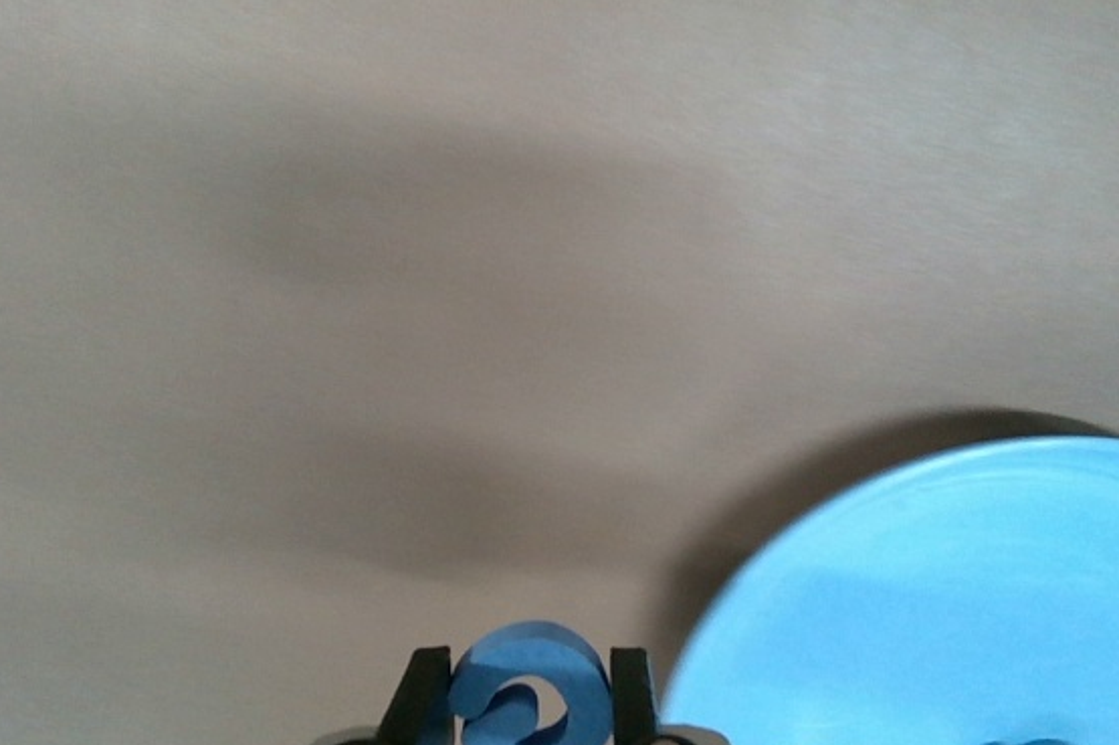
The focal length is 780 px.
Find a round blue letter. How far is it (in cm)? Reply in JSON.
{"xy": [522, 707], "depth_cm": 14.9}
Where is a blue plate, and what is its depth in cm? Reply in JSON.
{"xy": [980, 608], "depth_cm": 22.5}
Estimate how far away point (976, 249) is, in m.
0.20
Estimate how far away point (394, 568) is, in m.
0.24
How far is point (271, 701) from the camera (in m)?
0.25
